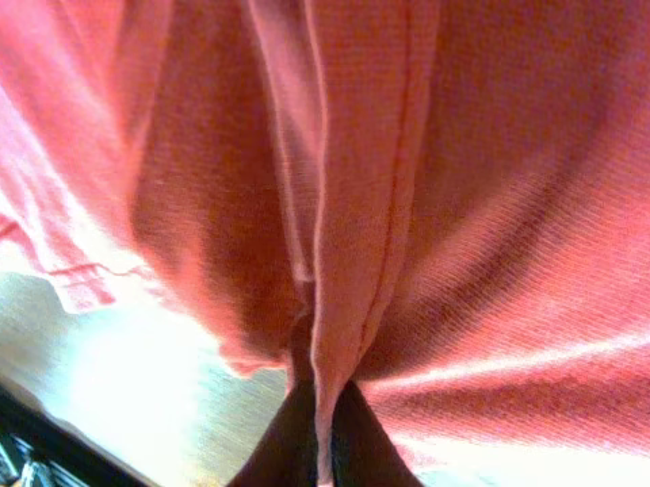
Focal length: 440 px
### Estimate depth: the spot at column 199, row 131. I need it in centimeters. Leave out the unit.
11.7

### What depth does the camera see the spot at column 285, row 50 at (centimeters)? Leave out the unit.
9.7

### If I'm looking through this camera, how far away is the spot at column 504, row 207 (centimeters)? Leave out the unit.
9.5

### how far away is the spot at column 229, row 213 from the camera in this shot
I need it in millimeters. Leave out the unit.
126

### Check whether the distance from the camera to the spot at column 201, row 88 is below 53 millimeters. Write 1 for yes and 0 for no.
0

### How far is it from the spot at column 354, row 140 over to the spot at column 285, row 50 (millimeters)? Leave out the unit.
25

